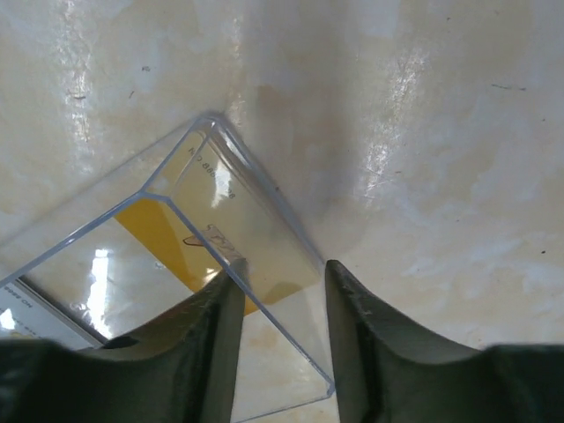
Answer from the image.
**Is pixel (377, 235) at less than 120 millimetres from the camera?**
No.

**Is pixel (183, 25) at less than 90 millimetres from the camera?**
No.

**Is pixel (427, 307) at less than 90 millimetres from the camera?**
No.

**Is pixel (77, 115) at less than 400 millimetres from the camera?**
Yes.

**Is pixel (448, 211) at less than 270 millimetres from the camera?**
Yes.

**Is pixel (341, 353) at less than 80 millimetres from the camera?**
No.

